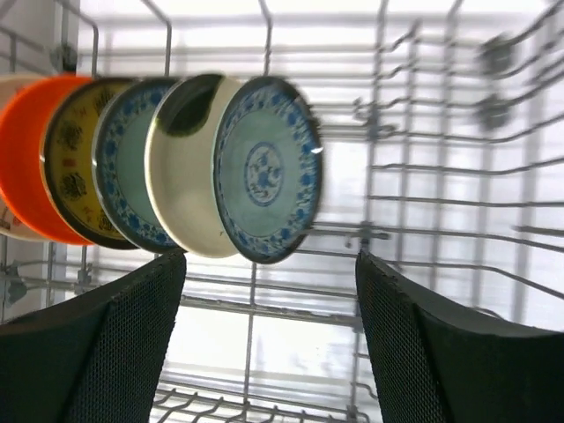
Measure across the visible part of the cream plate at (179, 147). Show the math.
Physical span ≈ 12.9 cm
Opposite edges: (189, 251), (193, 77)
Span in the image = √((193 - 189)² + (251 - 77)²) = 174 px
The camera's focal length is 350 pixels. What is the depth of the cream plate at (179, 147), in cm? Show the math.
Distance = focal length × physical span / span in the image = 350 × 12.9 / 174 = 25.9 cm
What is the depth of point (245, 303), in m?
0.379
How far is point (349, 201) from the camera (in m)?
0.365
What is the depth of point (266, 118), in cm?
28.3
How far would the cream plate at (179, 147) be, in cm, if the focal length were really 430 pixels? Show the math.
Distance = focal length × physical span / span in the image = 430 × 12.9 / 174 = 31.9 cm
